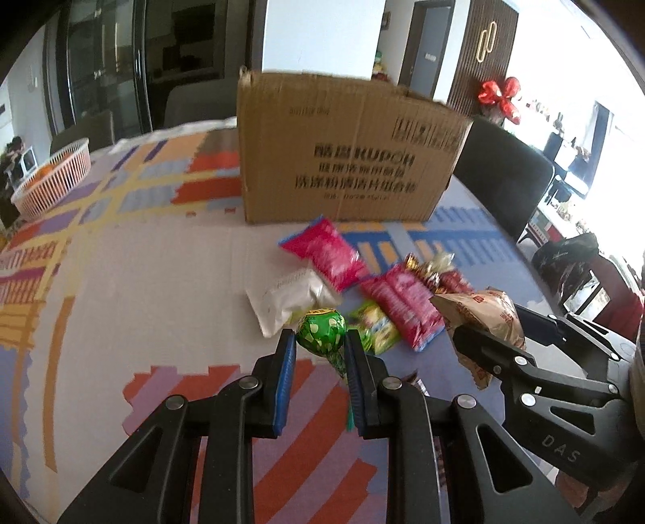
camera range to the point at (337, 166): 0.218 m
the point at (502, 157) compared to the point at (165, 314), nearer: The point at (165, 314)
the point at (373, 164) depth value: 0.220 m
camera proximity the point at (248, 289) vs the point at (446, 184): The point at (248, 289)
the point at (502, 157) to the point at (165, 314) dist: 0.870 m
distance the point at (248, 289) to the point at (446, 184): 0.246 m
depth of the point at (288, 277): 0.194 m
